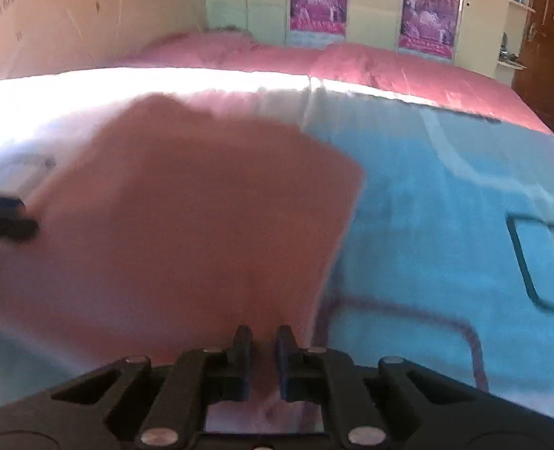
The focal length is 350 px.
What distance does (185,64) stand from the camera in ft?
4.62

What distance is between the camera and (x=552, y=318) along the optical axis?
0.614 feet

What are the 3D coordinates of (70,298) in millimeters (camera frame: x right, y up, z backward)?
(-105, -35, -154)

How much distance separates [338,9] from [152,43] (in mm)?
1290

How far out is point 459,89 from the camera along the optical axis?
1305 millimetres

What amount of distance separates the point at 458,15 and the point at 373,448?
277.4 cm

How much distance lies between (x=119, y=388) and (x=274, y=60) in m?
1.66

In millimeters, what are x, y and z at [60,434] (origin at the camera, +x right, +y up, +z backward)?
(-41, -38, -48)

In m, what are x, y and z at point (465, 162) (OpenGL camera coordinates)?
(0.201, 0.071, -0.336)

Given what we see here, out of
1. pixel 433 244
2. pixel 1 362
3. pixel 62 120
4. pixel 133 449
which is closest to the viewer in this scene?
pixel 133 449

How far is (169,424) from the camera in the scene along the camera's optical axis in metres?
0.06

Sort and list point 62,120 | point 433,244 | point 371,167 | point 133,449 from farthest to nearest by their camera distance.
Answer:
1. point 62,120
2. point 371,167
3. point 433,244
4. point 133,449

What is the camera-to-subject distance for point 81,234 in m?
0.18

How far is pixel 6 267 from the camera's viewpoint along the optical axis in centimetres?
16.2

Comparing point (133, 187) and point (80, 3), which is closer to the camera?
point (133, 187)

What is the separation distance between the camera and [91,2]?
1112 millimetres

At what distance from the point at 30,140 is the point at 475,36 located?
2745 millimetres

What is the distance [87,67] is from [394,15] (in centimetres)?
197.8

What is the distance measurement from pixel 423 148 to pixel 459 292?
0.633 ft

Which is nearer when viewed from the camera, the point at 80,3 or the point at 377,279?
the point at 377,279

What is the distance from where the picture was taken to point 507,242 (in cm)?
24.4

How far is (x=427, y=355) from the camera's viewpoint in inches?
6.82
